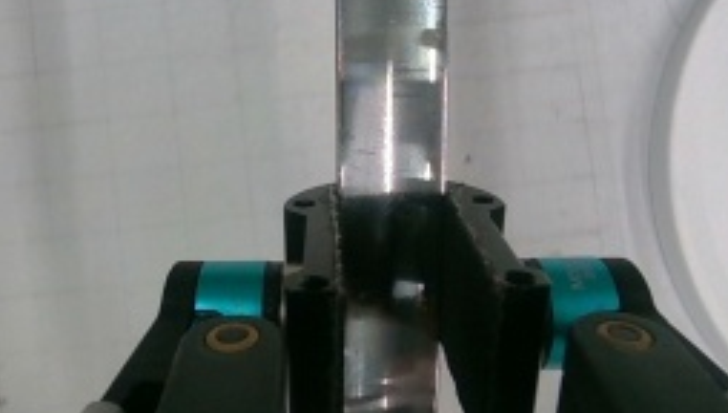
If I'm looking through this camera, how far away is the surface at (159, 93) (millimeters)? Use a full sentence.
Measured from the camera, the surface at (159, 93) is 214 millimeters away.
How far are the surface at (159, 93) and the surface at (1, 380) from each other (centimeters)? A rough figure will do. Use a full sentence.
Measured point to point, the surface at (159, 93) and the surface at (1, 380) are 11 centimeters apart.
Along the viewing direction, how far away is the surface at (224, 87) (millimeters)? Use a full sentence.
From the viewpoint of this photo, the surface at (224, 87) is 215 millimeters away.
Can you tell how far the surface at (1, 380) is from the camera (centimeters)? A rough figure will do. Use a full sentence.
From where the picture was taken, the surface at (1, 380) is about 21 centimeters away.
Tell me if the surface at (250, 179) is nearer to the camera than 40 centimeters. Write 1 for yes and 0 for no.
1
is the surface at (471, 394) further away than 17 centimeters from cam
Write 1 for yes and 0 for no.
0
